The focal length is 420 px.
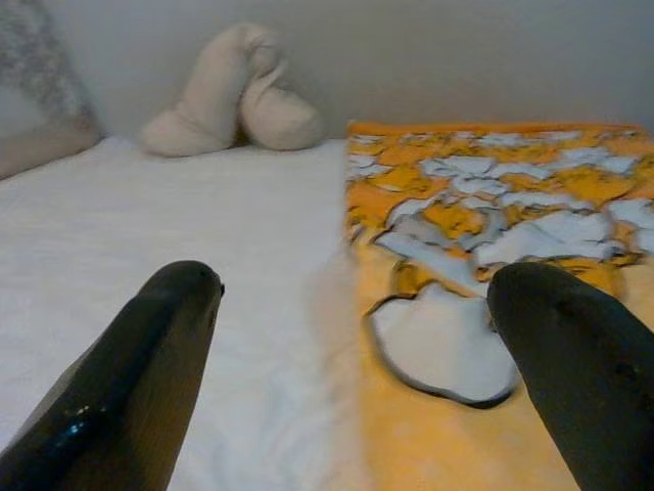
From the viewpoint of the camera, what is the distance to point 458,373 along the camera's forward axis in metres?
0.27

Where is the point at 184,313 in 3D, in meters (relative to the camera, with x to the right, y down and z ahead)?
(-0.026, 0.013, 0.079)

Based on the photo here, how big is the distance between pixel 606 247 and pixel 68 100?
1333 mm

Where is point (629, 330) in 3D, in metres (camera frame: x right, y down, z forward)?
(0.049, 0.014, 0.068)

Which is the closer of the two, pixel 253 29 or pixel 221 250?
pixel 221 250

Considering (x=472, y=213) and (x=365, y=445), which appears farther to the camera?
(x=472, y=213)

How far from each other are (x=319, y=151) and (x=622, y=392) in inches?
39.23

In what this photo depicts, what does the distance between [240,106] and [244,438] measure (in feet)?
3.03

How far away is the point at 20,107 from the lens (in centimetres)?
103.8

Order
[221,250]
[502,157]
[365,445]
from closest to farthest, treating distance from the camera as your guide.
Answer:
[365,445]
[221,250]
[502,157]

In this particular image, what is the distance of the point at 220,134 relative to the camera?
1081 mm

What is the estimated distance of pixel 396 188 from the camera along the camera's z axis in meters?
0.73

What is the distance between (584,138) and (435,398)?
0.99 meters

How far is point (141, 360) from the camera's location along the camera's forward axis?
0.207ft

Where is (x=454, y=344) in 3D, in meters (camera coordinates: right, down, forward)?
(0.089, 0.070, 0.291)

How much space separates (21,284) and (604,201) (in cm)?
81.2

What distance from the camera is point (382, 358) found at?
0.981 feet

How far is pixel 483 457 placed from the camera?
224 mm

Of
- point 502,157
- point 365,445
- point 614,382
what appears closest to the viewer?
point 614,382

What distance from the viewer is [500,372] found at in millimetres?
277

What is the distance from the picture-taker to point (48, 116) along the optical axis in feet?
3.67

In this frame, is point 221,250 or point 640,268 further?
point 221,250

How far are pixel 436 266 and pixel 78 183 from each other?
80.2 cm
